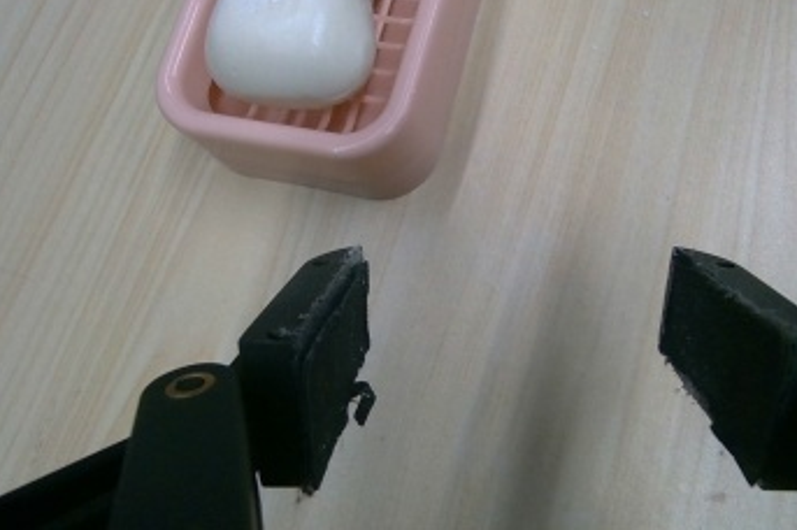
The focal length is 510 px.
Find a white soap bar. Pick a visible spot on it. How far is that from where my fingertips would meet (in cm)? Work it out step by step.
Where the fingertips would meet: at (514, 284), depth ≈ 11.4 cm
White soap bar: at (291, 36), depth ≈ 13.5 cm
Forward = object depth - fingertip depth = 13.5 - 11.4 = 2.1 cm
Right of the fingertips ≈ -5.8 cm
Down from the fingertips ≈ -6.6 cm
Total distance = sqrt(forward^2 + right^2 + down^2) = sqrt(2.1^2 + (-5.8)^2 + (-6.6)^2) = 9.0 cm
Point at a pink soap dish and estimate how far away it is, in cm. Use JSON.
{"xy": [361, 147], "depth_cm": 14.0}
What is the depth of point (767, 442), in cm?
7.1
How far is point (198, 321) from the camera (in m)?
0.171
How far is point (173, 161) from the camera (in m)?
0.186
